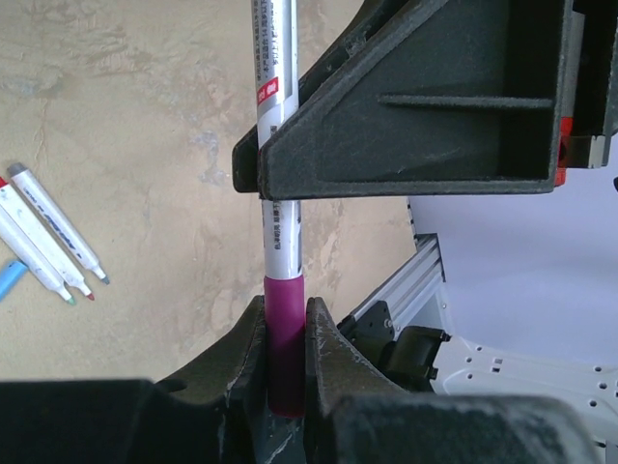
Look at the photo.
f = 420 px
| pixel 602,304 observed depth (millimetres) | 617 |
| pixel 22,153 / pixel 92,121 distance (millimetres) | 59 |
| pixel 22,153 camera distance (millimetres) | 308 |
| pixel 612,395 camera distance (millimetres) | 349 |
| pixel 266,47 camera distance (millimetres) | 95 |
